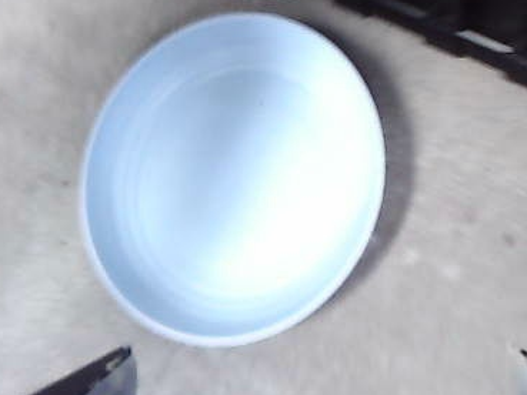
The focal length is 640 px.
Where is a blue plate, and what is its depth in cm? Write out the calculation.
Pixel: (234, 178)
Edges: (233, 13), (233, 345)
Size in pixels = 345 - 13 = 332 px
Physical size ≈ 20.3 cm
Depth = focal length · physical size / size in pixels = 640 · 20.3 / 332 = 39.1 cm
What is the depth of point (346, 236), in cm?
37.8
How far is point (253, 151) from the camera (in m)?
0.406
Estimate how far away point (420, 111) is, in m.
0.377
